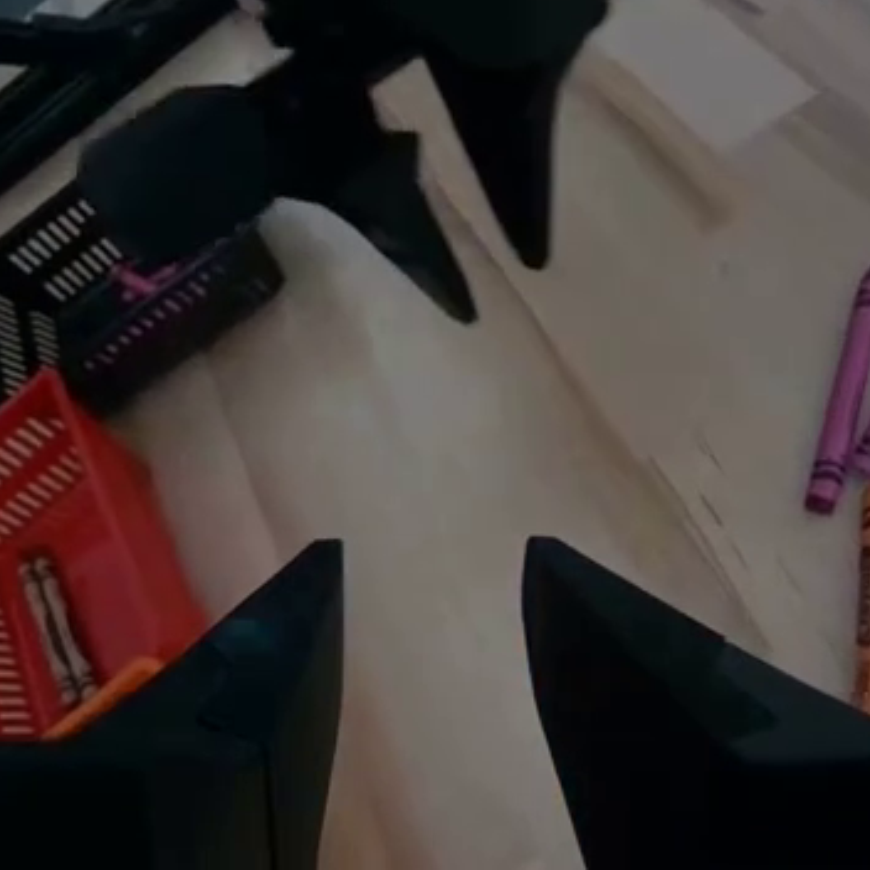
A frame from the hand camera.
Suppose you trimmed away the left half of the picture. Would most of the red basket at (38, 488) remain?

no

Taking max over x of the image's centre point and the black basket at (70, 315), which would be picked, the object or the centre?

the centre

